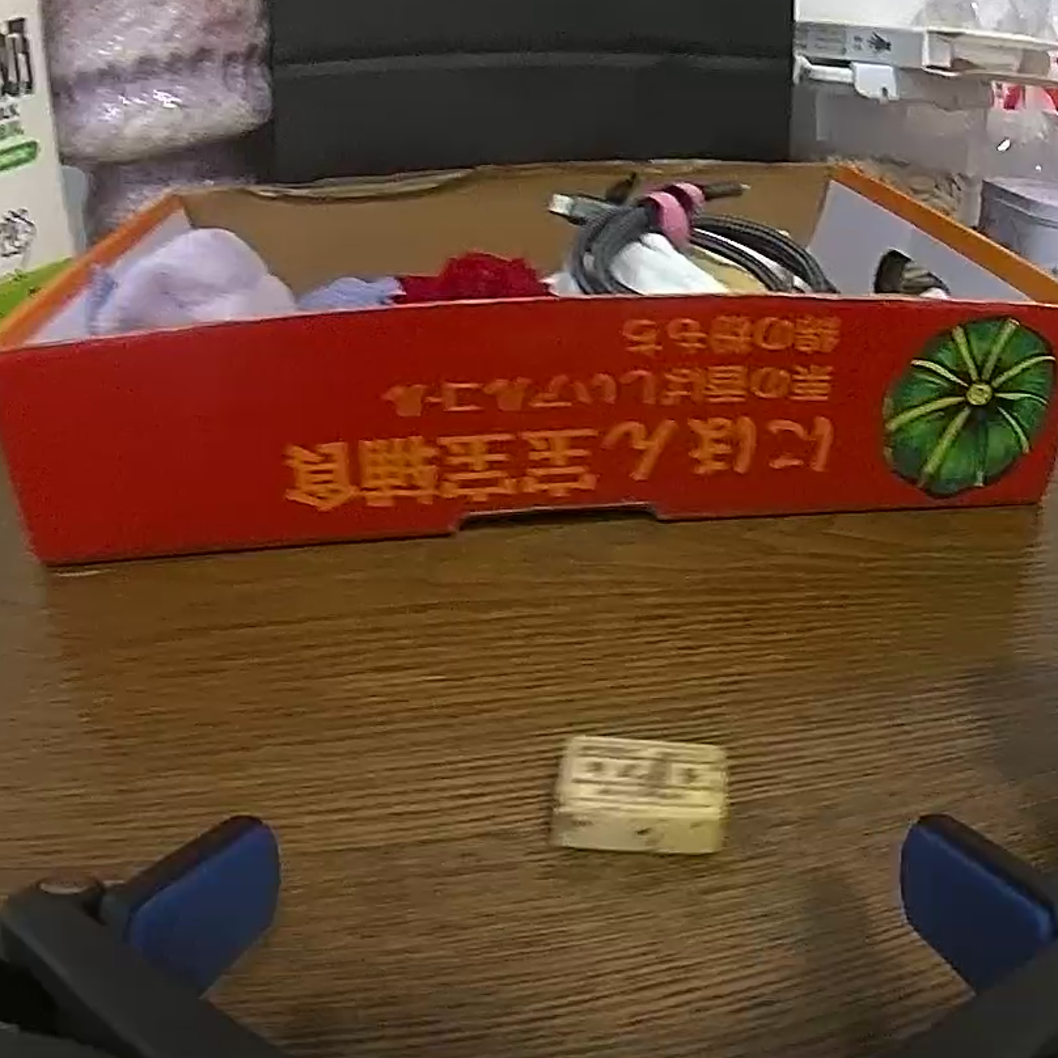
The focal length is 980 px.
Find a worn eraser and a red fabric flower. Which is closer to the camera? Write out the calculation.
Worn eraser: pixel (629, 795), depth ≈ 17.8 cm
Red fabric flower: pixel (468, 275), depth ≈ 29.6 cm
Compare the depths: 17.8 < 29.6
Closer: worn eraser
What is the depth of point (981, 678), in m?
0.225
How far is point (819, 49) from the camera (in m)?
0.466
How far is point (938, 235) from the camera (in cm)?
34.8
